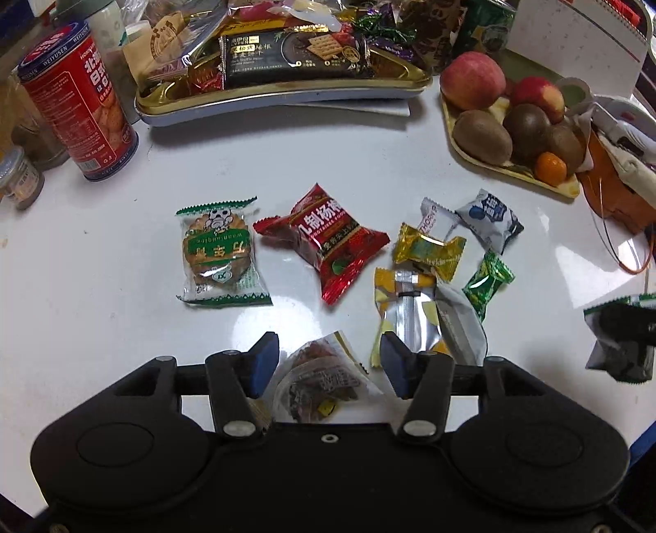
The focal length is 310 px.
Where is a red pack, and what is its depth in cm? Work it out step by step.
Pixel: (322, 232)
Edge pixels: (294, 205), (359, 271)
Span in the image = √((359 - 294)² + (271 - 205)²) = 93 px
Actual span ≈ 6.3 cm
Distance = focal length · actual span / span in the image = 310 · 6.3 / 93 = 21.0 cm
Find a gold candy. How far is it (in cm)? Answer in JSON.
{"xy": [415, 245], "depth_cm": 20.6}
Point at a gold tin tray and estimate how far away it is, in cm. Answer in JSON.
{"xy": [169, 104], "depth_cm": 21.3}
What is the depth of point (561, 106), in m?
0.252
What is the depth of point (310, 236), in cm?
19.1
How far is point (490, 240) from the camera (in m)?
0.229
